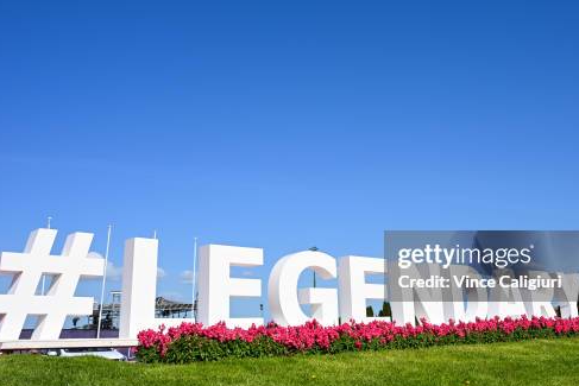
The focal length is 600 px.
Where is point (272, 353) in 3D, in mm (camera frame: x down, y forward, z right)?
(3609, 13464, -368)

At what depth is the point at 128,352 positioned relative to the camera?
17.6 meters

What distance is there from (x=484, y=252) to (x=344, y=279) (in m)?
9.22

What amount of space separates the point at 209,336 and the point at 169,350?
897mm

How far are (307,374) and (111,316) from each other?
28.3m

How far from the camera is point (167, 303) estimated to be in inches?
1776

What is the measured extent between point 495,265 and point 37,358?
19257 millimetres

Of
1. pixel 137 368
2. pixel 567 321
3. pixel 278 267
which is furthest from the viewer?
pixel 567 321

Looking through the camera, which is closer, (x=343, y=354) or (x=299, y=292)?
(x=343, y=354)

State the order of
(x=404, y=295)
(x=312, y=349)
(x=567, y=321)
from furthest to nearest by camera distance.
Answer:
(x=567, y=321)
(x=404, y=295)
(x=312, y=349)

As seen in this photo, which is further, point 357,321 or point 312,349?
point 357,321

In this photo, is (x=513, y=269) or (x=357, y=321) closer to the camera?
(x=357, y=321)

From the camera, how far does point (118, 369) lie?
34.8 feet

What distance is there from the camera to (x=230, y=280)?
16019 millimetres

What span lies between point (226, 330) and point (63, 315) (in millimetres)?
4928

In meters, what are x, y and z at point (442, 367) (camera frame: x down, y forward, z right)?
(3.58, 12.10, 3.14)

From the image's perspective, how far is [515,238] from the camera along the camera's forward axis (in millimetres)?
30906

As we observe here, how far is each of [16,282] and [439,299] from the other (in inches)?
519

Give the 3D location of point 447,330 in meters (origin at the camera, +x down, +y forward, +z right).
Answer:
(4.25, 18.18, 4.87)

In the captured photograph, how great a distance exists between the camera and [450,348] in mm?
16094

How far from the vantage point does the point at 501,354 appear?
1488 centimetres

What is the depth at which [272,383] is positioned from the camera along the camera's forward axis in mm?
9831

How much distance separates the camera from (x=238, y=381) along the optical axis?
9859mm
